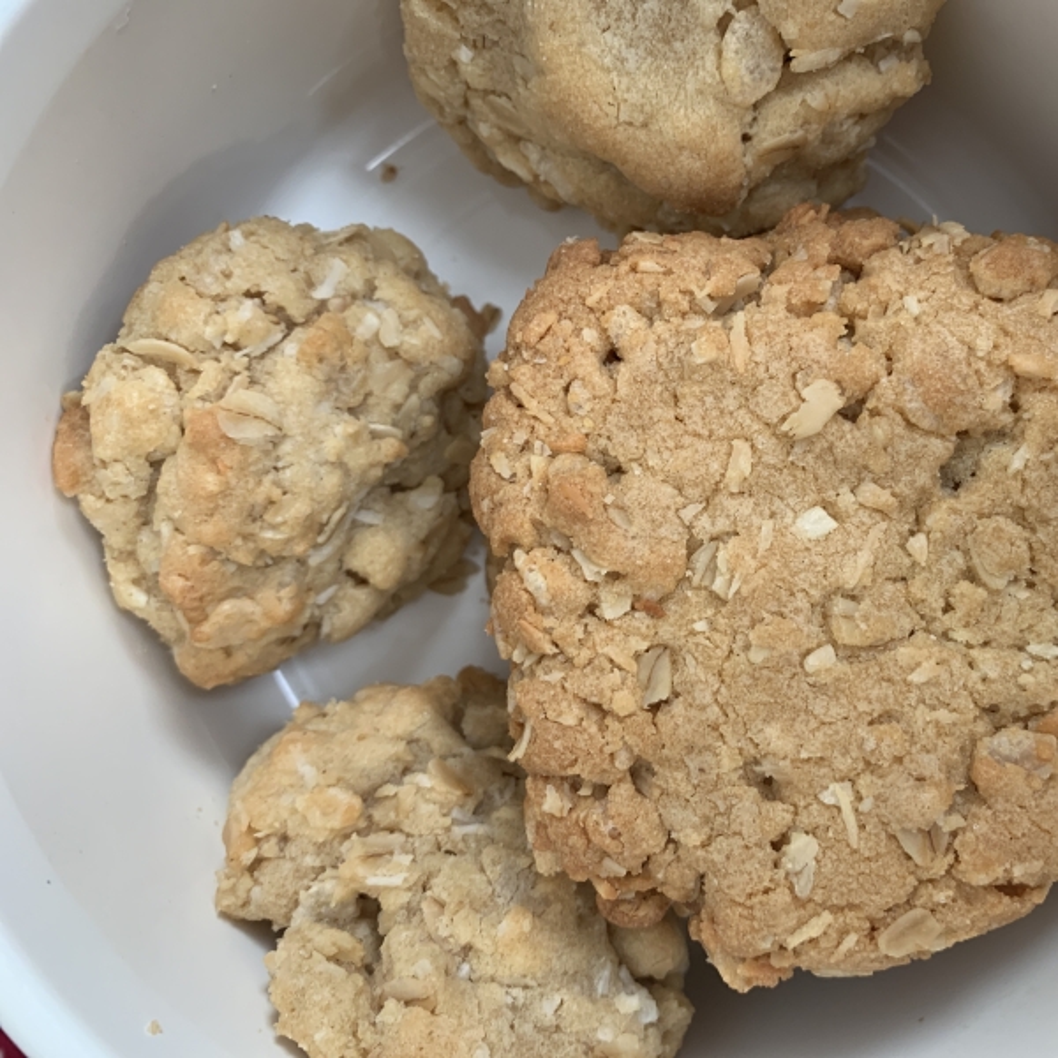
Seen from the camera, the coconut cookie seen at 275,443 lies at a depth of 0.195 m.
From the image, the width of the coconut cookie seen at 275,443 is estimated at 0.050 m.
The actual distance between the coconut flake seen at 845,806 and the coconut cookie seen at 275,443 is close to 0.079 m.
